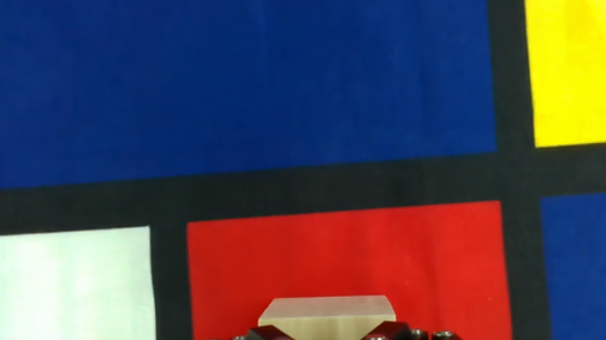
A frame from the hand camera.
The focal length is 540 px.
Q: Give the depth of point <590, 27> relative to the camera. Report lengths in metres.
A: 0.295
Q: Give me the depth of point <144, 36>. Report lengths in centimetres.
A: 31.9
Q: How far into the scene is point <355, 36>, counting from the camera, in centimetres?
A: 30.8
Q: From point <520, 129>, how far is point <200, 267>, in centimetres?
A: 19.3
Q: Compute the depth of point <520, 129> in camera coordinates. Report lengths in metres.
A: 0.294
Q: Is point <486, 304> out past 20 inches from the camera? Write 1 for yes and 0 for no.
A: 0
